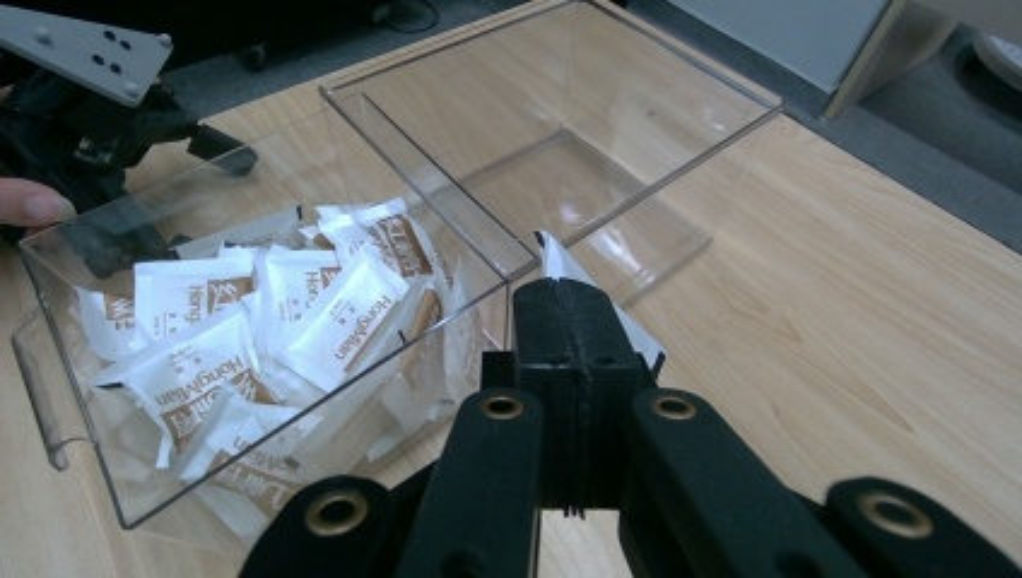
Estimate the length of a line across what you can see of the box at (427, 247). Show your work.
Actual size ≈ 34.7 cm
Endpoints: (47, 446), (745, 82)
Size in the image = √((745 − 47)² + (446 − 82)²) = 787 px
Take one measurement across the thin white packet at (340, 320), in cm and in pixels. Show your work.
Actual size ≈ 6.3 cm
Endpoints: (303, 374), (379, 265)
Size in the image = √((379 − 303)² + (374 − 265)²) = 133 px
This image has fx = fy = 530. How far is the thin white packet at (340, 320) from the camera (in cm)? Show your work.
Distance = focal length × actual size ÷ size in the image = 530 × 6.3 ÷ 133 = 25.1 cm
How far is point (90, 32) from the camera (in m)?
0.25
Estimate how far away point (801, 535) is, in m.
0.05
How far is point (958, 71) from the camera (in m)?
1.61
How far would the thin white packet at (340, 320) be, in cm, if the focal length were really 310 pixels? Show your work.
Distance = focal length × actual size ÷ size in the image = 310 × 6.3 ÷ 133 = 14.7 cm
